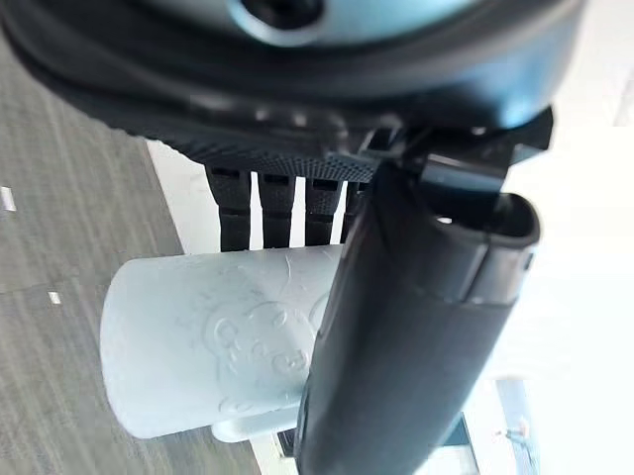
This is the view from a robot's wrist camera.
Input: Of pixel (457, 379) and pixel (268, 330), which has the smaller depth? Tell me briefly.
Output: It's pixel (457, 379).
Input: Estimate the distance from the camera to pixel (183, 263). Tell me briefly.
Output: 0.115 meters from the camera.
Input: Depth to pixel (167, 275), please. Tell me briefly.
Output: Somewhere near 0.110 meters.
Input: I'm wondering how far pixel (167, 275) is from pixel (457, 379). Tell me briefly.
Output: Best guess: 0.100 meters.
Input: How far is pixel (230, 275) from where the picture was taken? Tell me briefly.
Output: Close to 0.112 meters.
